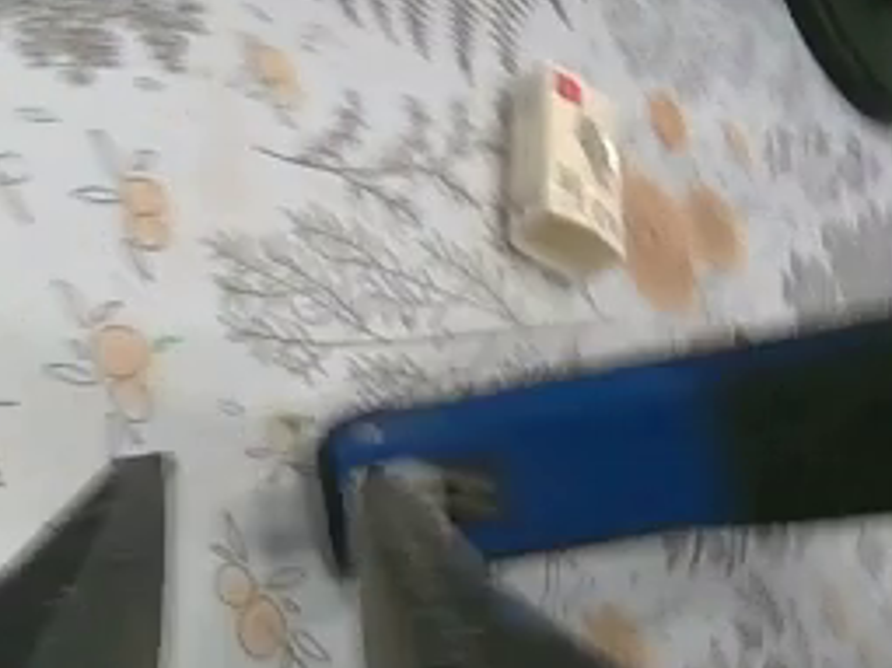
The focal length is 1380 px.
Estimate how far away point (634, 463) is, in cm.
24.8
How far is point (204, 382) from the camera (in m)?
0.28
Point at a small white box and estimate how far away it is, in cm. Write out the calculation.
Position in the image: (561, 159)
Opposite edges: (557, 67), (567, 277)
Size in pixels = sqrt((567 - 557)**2 + (277 - 67)**2) = 210 px
True size ~ 5.9 cm
Depth = focal length * true size / size in pixels = 1380 * 5.9 / 210 = 38.8 cm
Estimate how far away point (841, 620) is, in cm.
42.3
